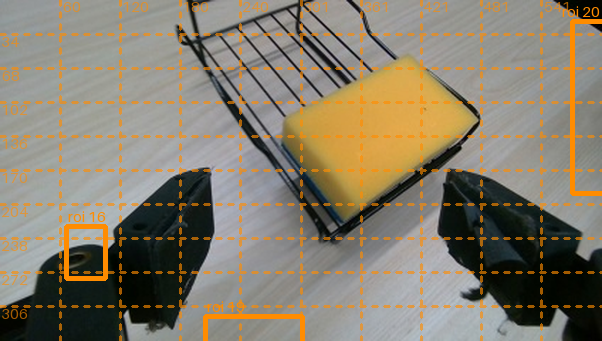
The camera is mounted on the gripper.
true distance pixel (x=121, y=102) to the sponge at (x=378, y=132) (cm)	21.4
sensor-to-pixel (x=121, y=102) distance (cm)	25.9
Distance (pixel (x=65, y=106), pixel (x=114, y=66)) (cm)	5.4
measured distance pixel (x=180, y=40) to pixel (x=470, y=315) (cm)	30.0
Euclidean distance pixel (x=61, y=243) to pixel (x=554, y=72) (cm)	48.2
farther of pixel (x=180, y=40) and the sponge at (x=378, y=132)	pixel (x=180, y=40)
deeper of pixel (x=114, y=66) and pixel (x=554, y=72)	pixel (x=554, y=72)
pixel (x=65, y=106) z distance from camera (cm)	25.3
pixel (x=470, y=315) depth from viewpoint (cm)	20.7
